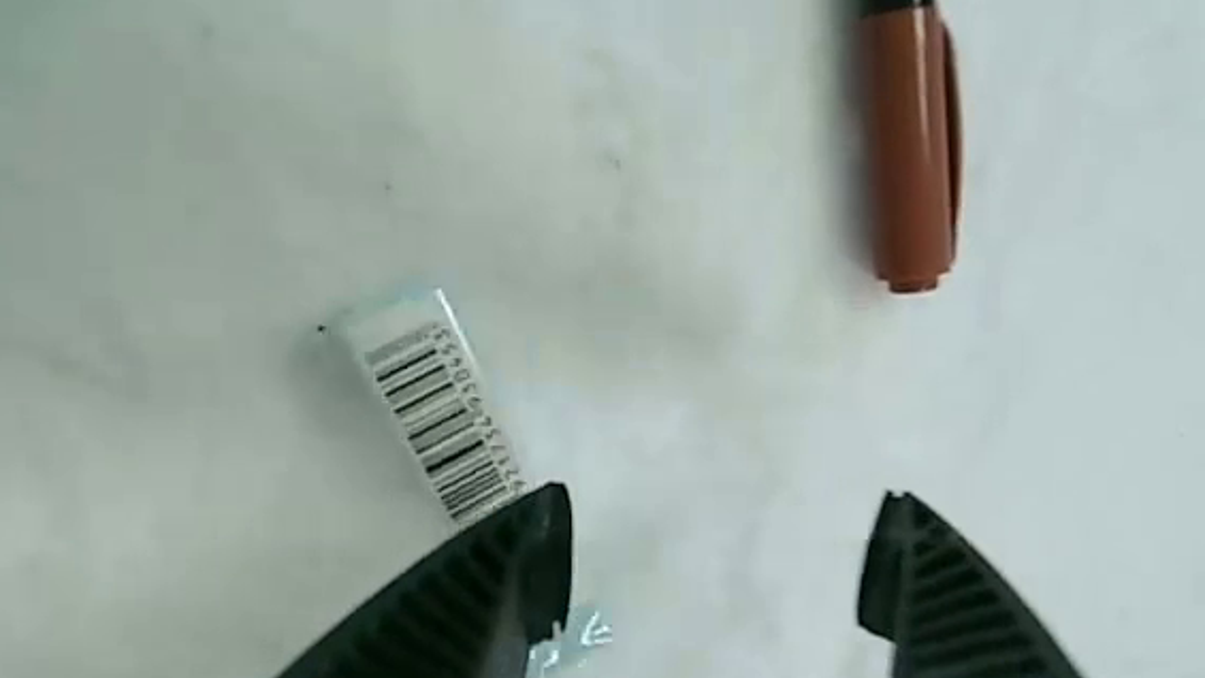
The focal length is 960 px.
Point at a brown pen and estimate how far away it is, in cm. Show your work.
Pixel: (907, 148)
Opposite edges: (858, 94), (958, 87)
Size in the image = √((958 - 858)² + (94 - 87)²) = 100 px
Physical size ≈ 1.8 cm
Distance = focal length · physical size / size in the image = 960 · 1.8 / 100 = 17.3 cm
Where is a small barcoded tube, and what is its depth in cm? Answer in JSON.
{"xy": [440, 427], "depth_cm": 15.7}
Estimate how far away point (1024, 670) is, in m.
0.097
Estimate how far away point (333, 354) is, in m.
0.153
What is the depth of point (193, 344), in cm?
14.9
